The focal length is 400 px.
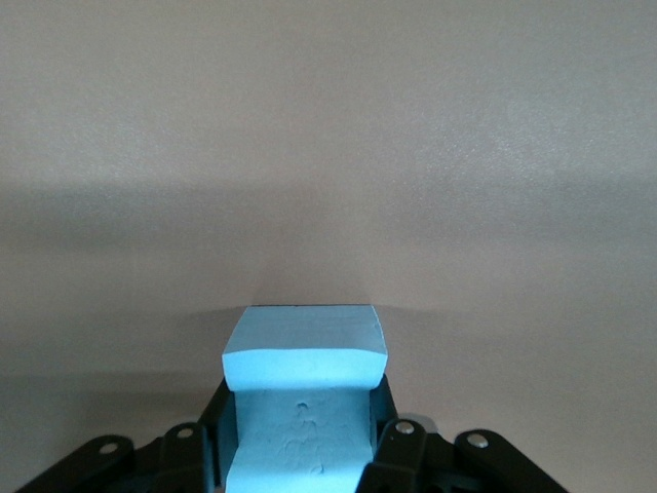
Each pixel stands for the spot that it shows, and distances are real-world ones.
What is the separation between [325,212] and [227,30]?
0.302 feet

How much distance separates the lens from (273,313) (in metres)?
0.182

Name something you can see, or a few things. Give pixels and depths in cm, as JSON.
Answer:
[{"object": "light blue block", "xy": [305, 402], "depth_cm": 14.3}]

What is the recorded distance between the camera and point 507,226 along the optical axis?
191mm

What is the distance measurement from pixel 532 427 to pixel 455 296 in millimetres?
85

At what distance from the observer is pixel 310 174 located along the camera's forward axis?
7.33 inches

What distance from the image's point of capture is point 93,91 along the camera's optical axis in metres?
0.179

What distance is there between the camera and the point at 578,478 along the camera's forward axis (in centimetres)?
21.4

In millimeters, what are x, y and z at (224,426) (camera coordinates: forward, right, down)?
(127, -34, 58)

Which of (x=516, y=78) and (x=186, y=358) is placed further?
(x=186, y=358)

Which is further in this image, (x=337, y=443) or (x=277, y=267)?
(x=277, y=267)

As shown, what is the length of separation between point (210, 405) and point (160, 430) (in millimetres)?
99

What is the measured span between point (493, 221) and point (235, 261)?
12.6 cm

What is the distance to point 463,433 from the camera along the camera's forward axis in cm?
11.1

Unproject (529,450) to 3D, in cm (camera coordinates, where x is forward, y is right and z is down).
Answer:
(21.1, 10.6, 10.8)

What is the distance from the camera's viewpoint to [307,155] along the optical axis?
0.185 meters

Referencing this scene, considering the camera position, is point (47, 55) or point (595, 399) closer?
point (47, 55)

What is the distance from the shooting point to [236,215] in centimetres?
18.9
